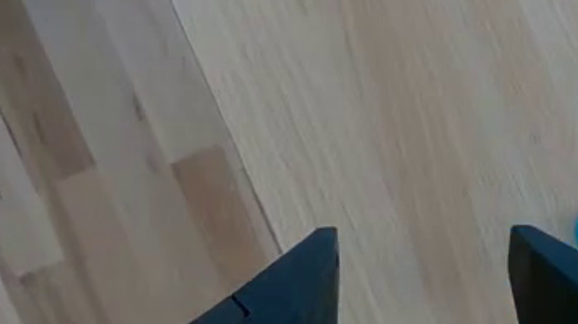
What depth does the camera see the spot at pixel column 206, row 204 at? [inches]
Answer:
15.1 inches
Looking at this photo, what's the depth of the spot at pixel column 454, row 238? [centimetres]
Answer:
22.3 centimetres
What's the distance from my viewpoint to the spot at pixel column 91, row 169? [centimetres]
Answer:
38.8 centimetres
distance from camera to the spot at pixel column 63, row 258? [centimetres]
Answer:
39.2 centimetres
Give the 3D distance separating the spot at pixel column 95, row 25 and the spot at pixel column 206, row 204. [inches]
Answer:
5.5 inches
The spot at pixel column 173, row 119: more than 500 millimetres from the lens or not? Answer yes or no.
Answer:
No
